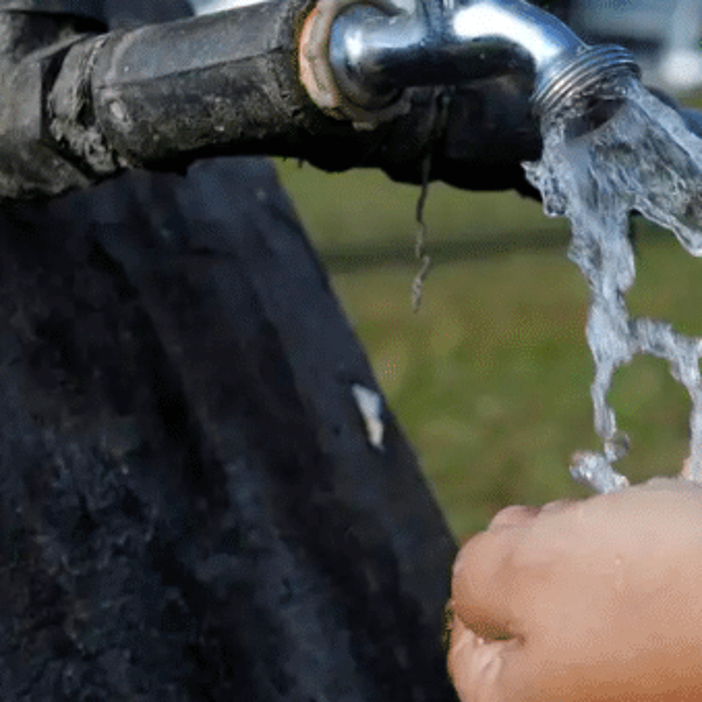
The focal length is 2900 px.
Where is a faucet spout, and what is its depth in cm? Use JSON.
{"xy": [464, 48], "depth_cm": 69.6}
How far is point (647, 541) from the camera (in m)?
0.639
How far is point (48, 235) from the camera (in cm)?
83.8
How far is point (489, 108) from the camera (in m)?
0.800
